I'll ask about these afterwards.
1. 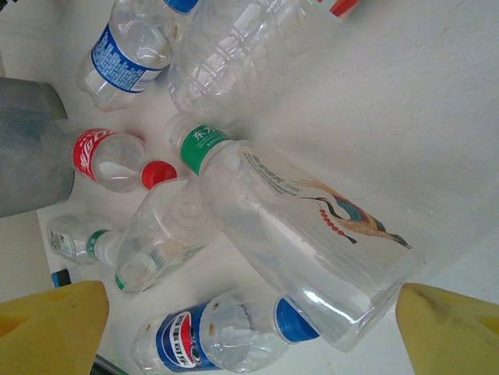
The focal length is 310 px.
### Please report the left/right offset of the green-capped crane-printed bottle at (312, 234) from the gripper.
0.031 m to the right.

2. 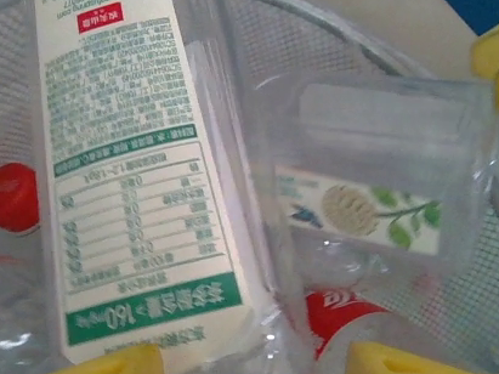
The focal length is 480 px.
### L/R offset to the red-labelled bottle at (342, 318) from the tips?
0.043 m to the right.

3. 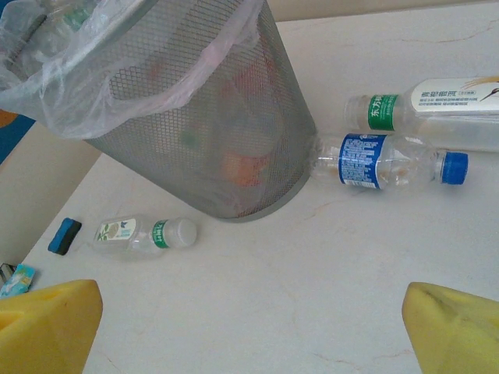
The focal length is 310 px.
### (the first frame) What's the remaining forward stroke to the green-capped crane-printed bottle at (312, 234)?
Around 0.060 m.

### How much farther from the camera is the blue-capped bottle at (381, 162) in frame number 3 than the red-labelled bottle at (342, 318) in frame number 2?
0.076 m.

